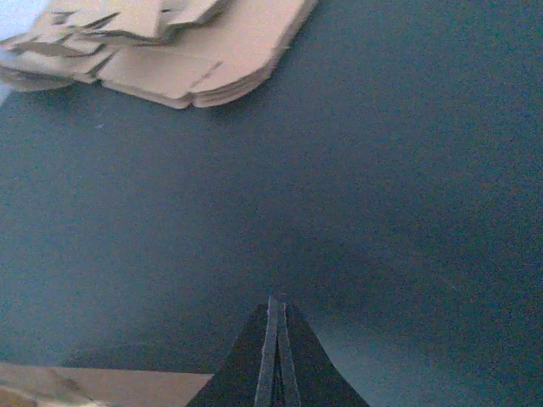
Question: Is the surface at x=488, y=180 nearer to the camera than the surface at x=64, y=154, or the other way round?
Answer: The surface at x=488, y=180.

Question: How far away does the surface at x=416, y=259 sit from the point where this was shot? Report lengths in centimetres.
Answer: Approx. 19.6 cm.

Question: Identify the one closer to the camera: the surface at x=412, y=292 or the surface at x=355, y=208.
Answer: The surface at x=412, y=292.

